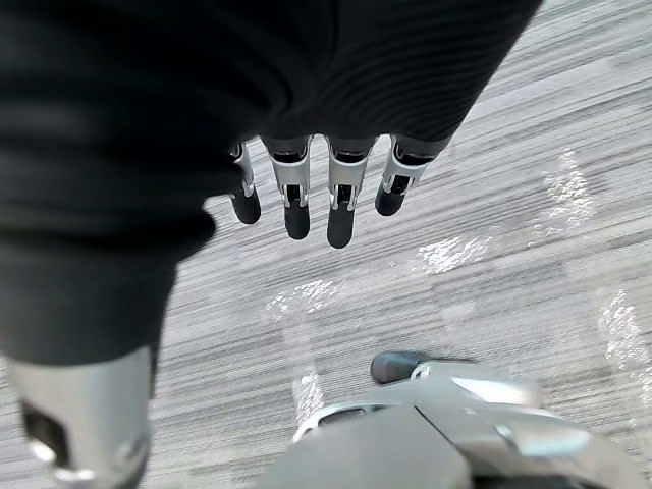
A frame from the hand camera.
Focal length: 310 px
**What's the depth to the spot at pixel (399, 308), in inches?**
21.0 in.

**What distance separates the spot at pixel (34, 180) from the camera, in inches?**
1.9 in.

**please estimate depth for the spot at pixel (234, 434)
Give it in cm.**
59.3 cm.

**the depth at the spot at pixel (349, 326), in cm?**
55.6 cm.

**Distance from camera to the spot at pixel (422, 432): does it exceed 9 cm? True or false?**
True.

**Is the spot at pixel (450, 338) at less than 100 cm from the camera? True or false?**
True.

